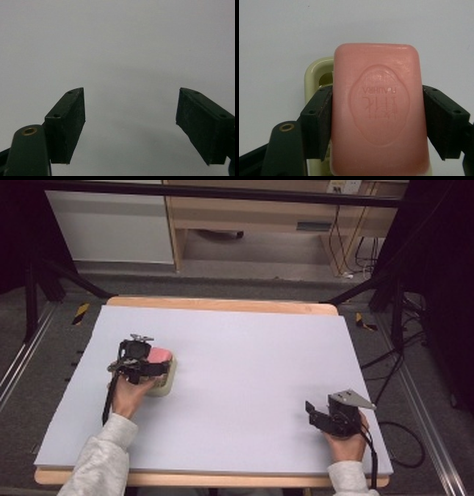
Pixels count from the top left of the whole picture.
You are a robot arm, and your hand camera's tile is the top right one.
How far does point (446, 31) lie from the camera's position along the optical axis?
0.20m

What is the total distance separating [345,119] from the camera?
80mm

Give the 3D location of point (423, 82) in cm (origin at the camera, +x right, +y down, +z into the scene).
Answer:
(7.4, -0.6, 17.5)

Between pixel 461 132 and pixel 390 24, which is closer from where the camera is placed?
pixel 461 132

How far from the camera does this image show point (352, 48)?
3.49 inches

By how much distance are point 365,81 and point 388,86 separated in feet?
0.04

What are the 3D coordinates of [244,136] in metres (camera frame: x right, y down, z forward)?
(-0.104, 0.045, 0.149)

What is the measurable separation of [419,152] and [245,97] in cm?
16.9

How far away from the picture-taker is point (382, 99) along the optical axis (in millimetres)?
82

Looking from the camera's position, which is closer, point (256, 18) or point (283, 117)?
point (283, 117)

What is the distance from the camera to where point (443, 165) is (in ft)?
0.47

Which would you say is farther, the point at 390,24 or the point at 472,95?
the point at 390,24

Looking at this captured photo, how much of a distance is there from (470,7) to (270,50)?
0.898 feet

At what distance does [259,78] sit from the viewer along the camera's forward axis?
0.564 ft

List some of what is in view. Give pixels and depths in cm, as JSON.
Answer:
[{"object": "dish", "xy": [318, 75], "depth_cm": 14.6}]

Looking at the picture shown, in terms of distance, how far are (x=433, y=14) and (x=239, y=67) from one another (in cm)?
25.1

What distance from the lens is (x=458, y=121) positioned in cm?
6.7

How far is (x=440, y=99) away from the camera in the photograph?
7.9cm
